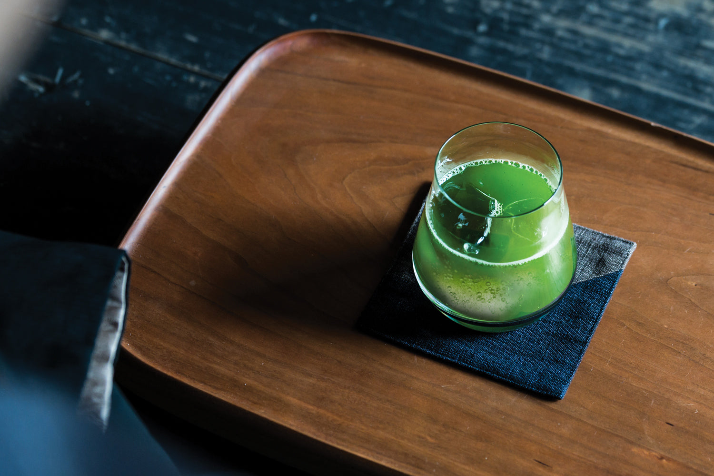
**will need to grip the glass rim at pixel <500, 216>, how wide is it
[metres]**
Looks like 0.064 m.

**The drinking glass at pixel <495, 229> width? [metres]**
roughly 0.079 m

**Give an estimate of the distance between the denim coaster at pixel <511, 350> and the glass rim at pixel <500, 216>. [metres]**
About 0.106 m, straight-line.

